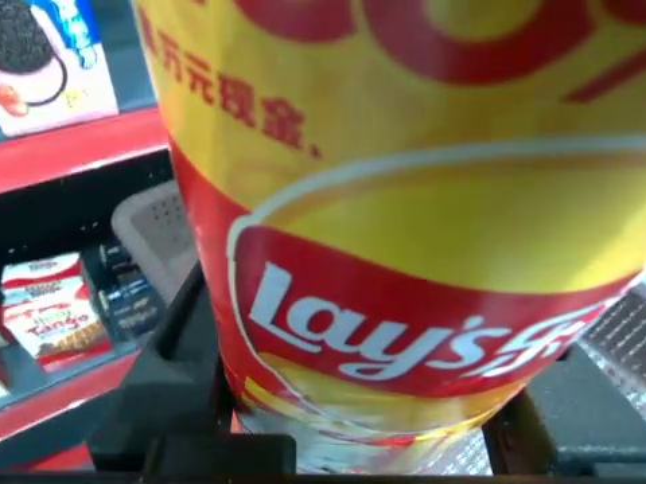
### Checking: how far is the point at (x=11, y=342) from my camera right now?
That's 65.7 cm.

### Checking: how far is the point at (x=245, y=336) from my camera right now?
That's 6.4 cm.

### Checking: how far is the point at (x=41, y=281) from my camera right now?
That's 59.2 cm.

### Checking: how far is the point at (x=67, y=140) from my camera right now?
That's 34.4 cm.

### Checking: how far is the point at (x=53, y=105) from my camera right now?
That's 33.1 cm.

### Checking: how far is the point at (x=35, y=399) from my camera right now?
That's 62.1 cm.

